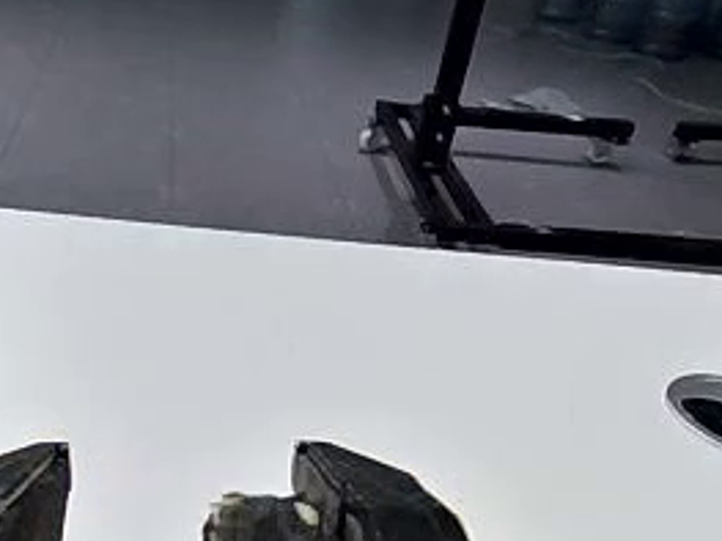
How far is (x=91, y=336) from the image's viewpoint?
339 millimetres

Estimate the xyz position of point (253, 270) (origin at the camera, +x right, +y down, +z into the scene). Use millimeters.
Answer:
(-53, 0, 414)

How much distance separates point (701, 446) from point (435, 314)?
0.401 feet

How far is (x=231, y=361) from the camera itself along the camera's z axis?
1.124 feet

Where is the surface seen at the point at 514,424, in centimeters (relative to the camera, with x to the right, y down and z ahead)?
(6.0, 6.2, 34.2)

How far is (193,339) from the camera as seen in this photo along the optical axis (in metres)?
0.35

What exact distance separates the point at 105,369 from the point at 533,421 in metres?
0.17

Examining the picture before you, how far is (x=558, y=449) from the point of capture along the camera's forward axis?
33.3cm

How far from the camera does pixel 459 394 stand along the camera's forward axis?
35.3 centimetres

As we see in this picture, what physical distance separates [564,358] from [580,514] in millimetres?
102

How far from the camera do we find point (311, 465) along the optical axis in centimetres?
9.0

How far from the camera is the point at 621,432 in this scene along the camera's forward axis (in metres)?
0.35

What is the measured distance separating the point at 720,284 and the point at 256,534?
452 millimetres

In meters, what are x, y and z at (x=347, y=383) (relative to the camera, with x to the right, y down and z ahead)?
(-0.006, 0.047, 0.346)

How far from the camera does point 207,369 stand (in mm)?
335

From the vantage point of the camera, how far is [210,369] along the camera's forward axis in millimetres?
336
